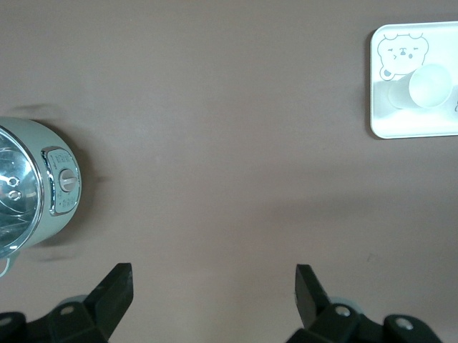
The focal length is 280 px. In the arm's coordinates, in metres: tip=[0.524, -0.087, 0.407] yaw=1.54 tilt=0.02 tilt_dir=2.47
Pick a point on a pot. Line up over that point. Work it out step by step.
Pot: pixel (43, 189)
Where the gripper would land: (224, 190)
Gap right in the picture ≈ -0.285 m
Gap up in the picture ≈ 0.023 m
Picture right, in the arm's axes = (cos(yaw), sin(yaw)) = (cos(1.54), sin(1.54)) = (0.031, 1.000)
Picture up, in the arm's axes = (-sin(yaw), cos(yaw)) = (-1.000, 0.031)
Move = gap right × picture right + gap up × picture up = -0.285 × (0.031, 1.000) + 0.023 × (-1.000, 0.031) = (-0.032, -0.284) m
Goal = tip + move = (0.524, -0.087) + (-0.032, -0.284) = (0.492, -0.371) m
Distance to move = √((-0.032)² + (-0.284)²) = 0.286 m
Lined up before the move (within 0.02 m)? 0.286 ≥ 0.02, so no
